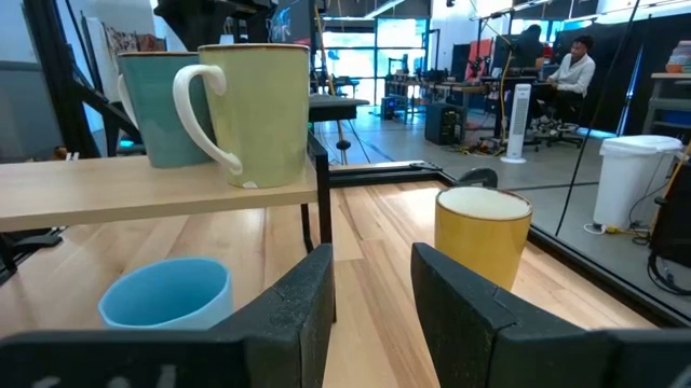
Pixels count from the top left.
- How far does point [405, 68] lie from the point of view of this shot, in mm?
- 4439 millimetres
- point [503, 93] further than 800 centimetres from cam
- No
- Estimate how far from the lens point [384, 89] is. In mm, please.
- 4549 millimetres
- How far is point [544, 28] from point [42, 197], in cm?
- 498.5 centimetres
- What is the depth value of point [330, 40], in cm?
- 431.3 centimetres
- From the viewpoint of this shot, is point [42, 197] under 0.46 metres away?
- Yes
